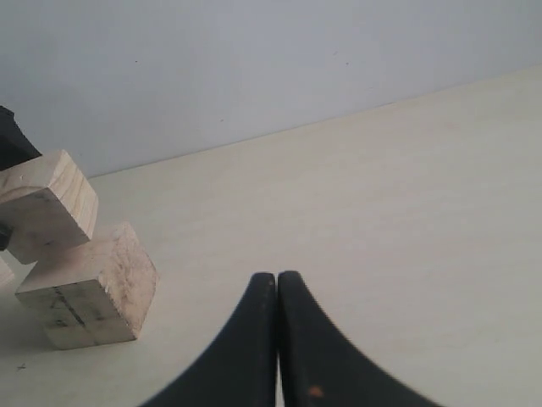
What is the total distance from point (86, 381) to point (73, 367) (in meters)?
0.026

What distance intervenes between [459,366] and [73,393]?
0.995 ft

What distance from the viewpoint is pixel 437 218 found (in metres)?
0.417

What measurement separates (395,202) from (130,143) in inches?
16.93

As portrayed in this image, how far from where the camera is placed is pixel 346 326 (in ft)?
1.106

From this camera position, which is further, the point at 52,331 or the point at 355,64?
the point at 355,64

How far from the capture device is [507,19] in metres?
0.600

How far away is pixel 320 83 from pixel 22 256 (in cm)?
46.0

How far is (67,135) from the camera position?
660 mm

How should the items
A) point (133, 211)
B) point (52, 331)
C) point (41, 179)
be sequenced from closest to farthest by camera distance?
point (41, 179)
point (52, 331)
point (133, 211)

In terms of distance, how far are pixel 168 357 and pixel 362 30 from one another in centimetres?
48.9

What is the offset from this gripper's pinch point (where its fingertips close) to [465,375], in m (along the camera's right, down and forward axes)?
(0.129, 0.092, 0.161)

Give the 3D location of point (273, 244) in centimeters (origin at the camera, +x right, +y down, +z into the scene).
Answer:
(0.4, 6.1, 44.6)

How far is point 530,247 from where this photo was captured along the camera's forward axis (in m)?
0.358

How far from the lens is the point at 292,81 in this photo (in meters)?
0.632

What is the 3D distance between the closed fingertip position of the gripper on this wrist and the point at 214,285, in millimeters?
309

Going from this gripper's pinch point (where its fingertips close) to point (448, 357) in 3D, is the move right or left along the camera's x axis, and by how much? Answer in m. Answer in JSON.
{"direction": "right", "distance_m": 0.123}

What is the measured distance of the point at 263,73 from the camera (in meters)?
0.622

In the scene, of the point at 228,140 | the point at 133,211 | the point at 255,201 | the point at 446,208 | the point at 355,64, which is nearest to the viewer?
the point at 446,208

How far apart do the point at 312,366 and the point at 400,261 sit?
33.1cm

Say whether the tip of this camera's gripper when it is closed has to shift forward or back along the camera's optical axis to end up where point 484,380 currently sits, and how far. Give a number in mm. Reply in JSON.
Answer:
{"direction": "forward", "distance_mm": 155}

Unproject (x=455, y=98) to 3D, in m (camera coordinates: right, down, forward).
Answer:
(0.275, -0.131, 0.625)

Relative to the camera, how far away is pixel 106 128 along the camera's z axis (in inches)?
25.86

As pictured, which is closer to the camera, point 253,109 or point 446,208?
point 446,208

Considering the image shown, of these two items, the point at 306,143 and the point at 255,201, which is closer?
the point at 255,201

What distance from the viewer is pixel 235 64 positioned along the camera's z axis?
24.09 inches

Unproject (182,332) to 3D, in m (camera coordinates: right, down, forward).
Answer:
(-0.078, 0.130, 0.376)
